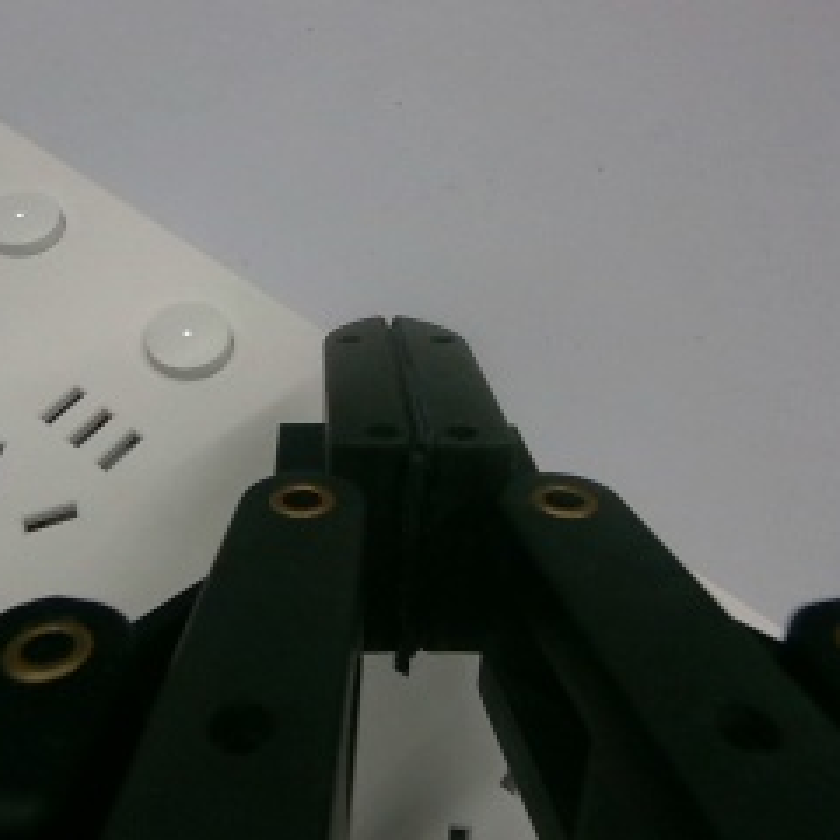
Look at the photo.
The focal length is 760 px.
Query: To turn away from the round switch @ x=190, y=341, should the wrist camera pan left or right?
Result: right
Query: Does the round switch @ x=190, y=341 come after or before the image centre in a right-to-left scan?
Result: after
